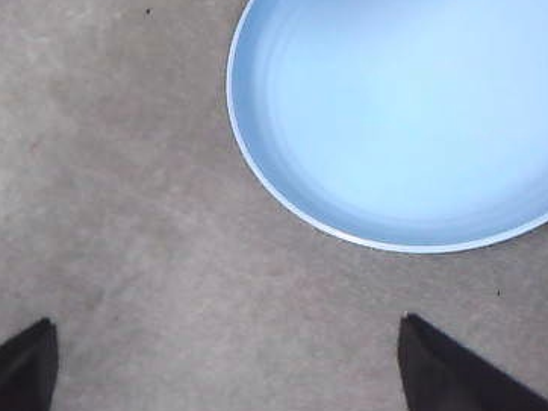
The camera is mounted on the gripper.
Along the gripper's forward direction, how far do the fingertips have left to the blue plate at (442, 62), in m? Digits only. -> 0.246
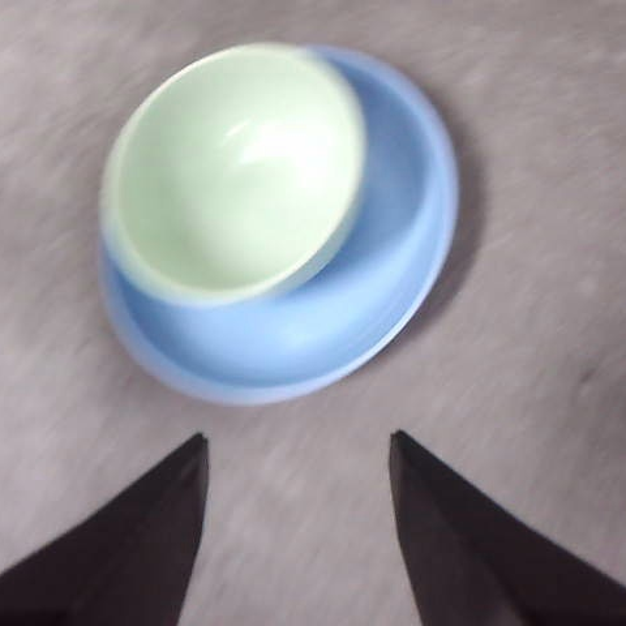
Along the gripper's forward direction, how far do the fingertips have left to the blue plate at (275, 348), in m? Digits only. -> 0.182
